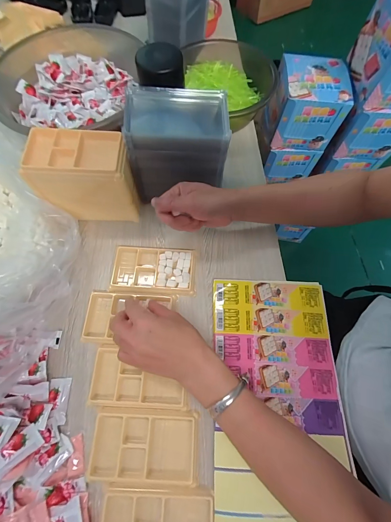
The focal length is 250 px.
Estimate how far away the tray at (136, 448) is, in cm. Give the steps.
Edges: (91, 446), (197, 453)
True size ≈ 13.3 cm
Size in the image = sqrt((197 - 91)^2 + (453 - 446)^2) = 106 px
Distance from the camera = focal length * true size / size in the image = 250 * 13.3 / 106 = 31.4 cm
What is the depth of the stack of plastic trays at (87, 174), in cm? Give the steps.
Edges: (20, 174), (131, 174)
True size ≈ 17.6 cm
Size in the image = 131 - 20 = 111 px
Distance from the camera = focal length * true size / size in the image = 250 * 17.6 / 111 = 39.6 cm
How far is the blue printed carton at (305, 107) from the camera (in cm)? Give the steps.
Edges: (305, 55), (305, 149)
True size ≈ 23.6 cm
Size in the image = 149 - 55 = 94 px
Distance from the camera = focal length * true size / size in the image = 250 * 23.6 / 94 = 62.8 cm
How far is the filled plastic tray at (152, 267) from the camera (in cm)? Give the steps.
Edges: (112, 269), (194, 273)
True size ≈ 13.2 cm
Size in the image = sqrt((194 - 112)^2 + (273 - 269)^2) = 82 px
Distance from the camera = focal length * true size / size in the image = 250 * 13.2 / 82 = 40.2 cm
